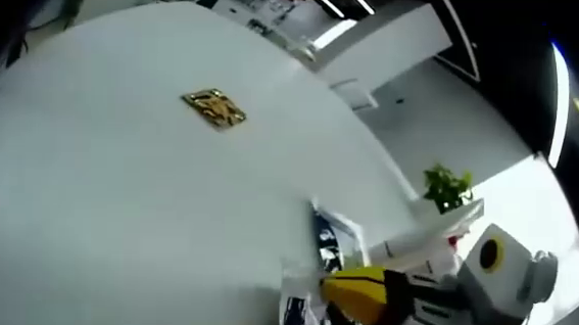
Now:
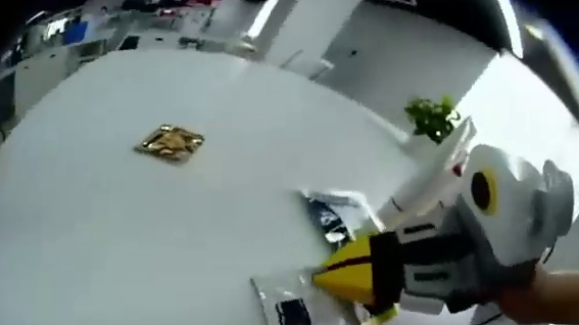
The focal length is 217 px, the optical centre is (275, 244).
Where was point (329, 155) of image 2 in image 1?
[344, 183]
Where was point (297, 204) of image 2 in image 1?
[304, 213]
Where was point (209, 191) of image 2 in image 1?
[235, 166]
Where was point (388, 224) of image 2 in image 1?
[376, 263]
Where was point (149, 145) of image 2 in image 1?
[196, 100]
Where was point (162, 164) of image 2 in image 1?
[203, 123]
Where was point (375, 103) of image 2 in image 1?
[398, 155]
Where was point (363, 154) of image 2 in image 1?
[372, 195]
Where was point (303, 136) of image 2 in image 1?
[329, 156]
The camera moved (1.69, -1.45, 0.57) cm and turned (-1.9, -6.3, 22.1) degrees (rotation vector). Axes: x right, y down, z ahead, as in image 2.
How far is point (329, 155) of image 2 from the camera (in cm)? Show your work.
Same point in image 1: (344, 183)
Lens distortion: too large to triangulate
Estimated depth ≈ 32.4 cm
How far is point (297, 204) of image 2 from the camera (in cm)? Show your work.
Same point in image 1: (304, 213)
Lens distortion: small
With the camera's turn undone = (304, 213) rotated by (1.9, 6.3, -22.1) degrees = (313, 192)
Disparity in x = 313 − 297 = 16 px
Pixels from centre = 313 − 275 = 38 px
Depth = (focal length × move right − pixels from centre × move ahead) / disparity = (217 × 1.69 − 38 × 0.57) / 16 = (366.73 − 21.66) / 16 = 345.07 / 16 = 21.6 cm
